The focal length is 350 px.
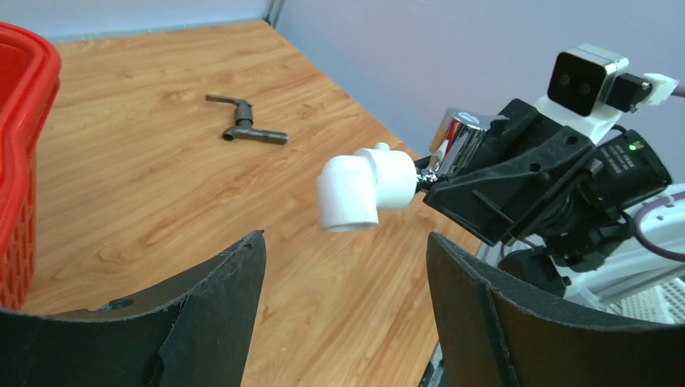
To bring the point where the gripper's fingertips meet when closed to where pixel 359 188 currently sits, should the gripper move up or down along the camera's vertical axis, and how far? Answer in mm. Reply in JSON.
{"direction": "up", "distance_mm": 22}

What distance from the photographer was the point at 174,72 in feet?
1.93

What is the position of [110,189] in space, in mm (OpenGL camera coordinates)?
(-286, 8, -415)

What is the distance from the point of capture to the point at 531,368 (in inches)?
2.55

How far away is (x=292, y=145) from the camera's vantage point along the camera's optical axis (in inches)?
24.06

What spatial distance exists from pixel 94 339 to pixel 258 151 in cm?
53.6

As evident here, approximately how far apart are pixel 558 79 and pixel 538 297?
240mm

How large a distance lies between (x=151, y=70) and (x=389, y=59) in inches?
19.05

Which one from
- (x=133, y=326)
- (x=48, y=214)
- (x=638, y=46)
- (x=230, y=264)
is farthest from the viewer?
(x=638, y=46)

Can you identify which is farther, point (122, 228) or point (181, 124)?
point (181, 124)

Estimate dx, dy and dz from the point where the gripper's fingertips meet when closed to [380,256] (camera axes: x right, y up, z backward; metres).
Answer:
(0.051, -0.077, -0.401)

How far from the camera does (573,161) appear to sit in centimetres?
23.9

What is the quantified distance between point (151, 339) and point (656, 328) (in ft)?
0.25

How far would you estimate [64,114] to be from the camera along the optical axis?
1.467ft

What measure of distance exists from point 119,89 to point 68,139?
0.12m

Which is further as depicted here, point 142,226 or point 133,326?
point 142,226

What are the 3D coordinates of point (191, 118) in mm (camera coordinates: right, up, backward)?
(-245, 122, -542)

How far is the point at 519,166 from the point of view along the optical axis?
0.786 feet

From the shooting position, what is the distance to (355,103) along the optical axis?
2.617ft

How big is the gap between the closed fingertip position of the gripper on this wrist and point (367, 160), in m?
0.07

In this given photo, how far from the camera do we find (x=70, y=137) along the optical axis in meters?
0.43

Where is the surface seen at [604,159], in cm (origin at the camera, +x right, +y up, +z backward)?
(21.7, 3.2, -29.3)

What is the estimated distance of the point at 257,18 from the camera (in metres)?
0.84

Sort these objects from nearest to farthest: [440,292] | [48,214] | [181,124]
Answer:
1. [440,292]
2. [48,214]
3. [181,124]

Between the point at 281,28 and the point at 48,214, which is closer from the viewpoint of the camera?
the point at 48,214

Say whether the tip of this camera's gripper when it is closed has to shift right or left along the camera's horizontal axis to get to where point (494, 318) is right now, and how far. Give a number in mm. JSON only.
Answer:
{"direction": "right", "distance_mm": 35}

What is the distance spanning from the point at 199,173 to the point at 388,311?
33.0 cm
